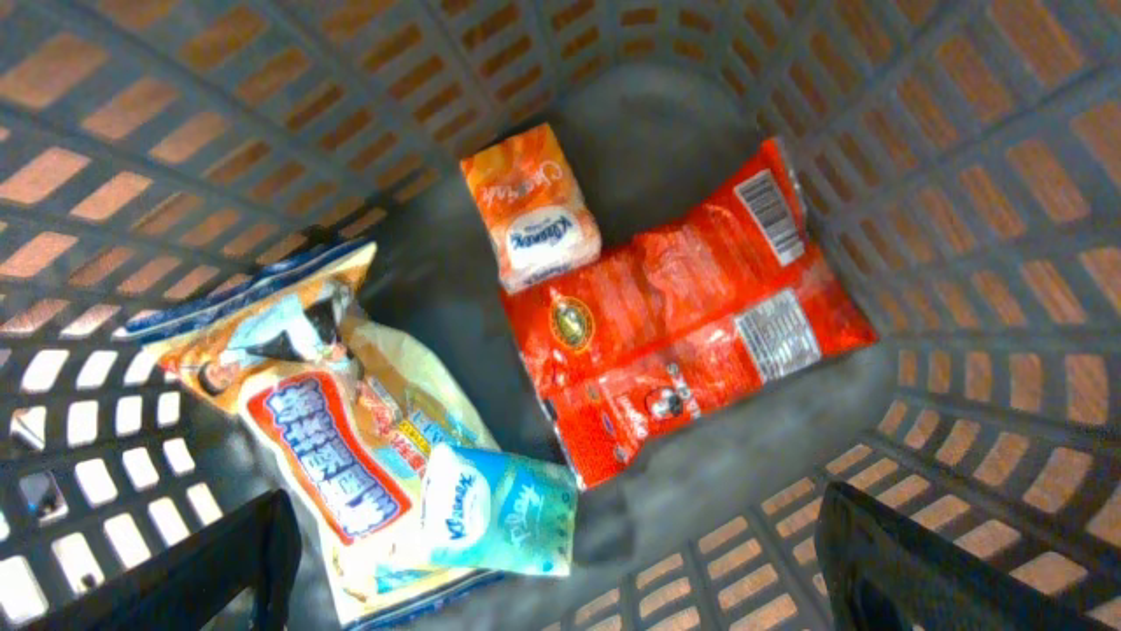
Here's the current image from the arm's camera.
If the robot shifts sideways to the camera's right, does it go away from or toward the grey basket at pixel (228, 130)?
Away from
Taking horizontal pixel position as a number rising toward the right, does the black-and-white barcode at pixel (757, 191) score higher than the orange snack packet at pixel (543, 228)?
Yes
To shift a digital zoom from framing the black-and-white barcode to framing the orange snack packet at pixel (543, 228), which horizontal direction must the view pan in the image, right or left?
Left
